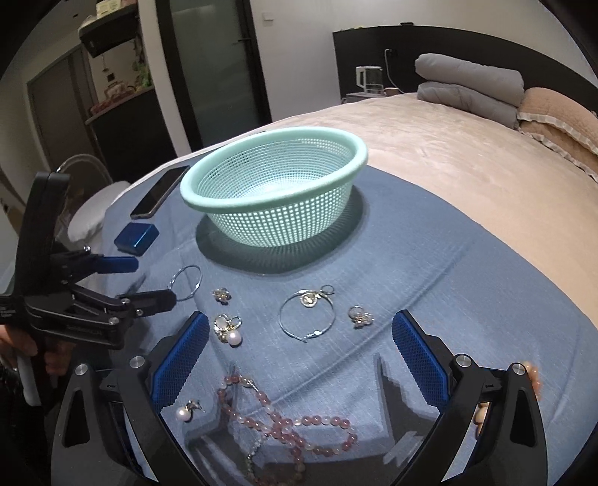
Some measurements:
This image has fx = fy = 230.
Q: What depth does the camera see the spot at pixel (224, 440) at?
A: Approx. 0.109 meters.
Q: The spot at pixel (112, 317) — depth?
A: Approx. 0.098 meters.
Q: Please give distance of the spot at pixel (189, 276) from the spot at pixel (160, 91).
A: Approx. 1.557 meters.
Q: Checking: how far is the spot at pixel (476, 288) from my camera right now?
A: Approx. 0.160 meters.
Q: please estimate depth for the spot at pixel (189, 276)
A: Approx. 0.223 meters.
